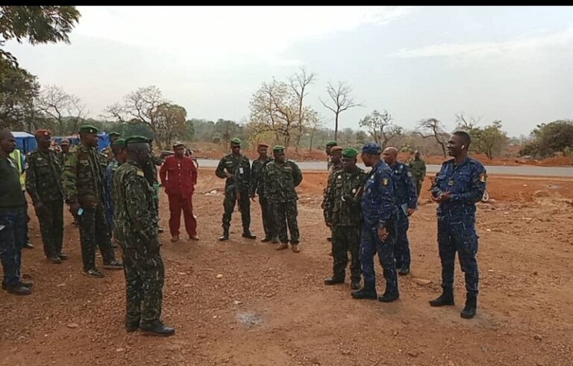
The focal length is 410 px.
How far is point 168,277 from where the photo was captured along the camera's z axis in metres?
5.36

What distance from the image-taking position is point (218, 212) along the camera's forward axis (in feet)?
32.9

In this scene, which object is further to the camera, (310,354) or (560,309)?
(560,309)

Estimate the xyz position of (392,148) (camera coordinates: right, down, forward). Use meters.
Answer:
(1.44, -0.47, 5.53)

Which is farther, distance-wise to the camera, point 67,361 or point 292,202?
point 292,202

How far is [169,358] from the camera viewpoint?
335 centimetres

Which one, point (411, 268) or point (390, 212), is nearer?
point (390, 212)

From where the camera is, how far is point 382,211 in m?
4.28

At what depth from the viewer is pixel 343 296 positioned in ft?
15.1

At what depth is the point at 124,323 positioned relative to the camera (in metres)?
3.94

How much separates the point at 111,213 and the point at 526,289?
6.08 m

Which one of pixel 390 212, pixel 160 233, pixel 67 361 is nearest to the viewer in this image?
pixel 67 361

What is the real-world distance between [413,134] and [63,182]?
125 ft

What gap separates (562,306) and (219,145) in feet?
127

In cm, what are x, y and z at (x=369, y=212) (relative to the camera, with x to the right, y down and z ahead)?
(91, 32, 445)

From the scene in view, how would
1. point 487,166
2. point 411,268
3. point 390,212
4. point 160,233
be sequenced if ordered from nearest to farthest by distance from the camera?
1. point 390,212
2. point 411,268
3. point 160,233
4. point 487,166

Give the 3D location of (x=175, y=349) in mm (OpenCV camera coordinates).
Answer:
(-940, 1414, 3467)

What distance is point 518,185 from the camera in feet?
56.5

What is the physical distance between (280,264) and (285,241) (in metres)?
0.80

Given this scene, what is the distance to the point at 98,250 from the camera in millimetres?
6656

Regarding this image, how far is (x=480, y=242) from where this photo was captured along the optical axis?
24.4 feet

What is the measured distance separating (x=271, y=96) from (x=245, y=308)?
96.3ft

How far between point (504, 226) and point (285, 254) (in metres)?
5.32
